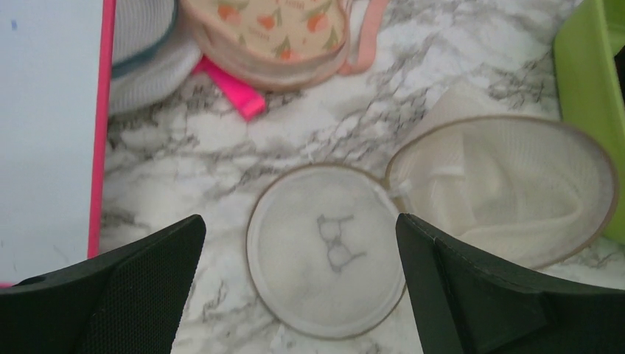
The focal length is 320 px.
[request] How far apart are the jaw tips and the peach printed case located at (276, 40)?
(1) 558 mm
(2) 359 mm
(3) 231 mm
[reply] 3
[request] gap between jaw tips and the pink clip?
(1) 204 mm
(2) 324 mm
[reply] 1
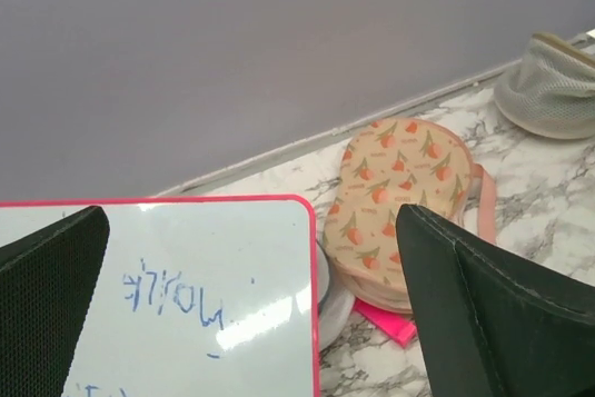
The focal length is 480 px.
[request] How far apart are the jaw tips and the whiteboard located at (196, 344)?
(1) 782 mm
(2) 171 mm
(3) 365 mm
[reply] 3
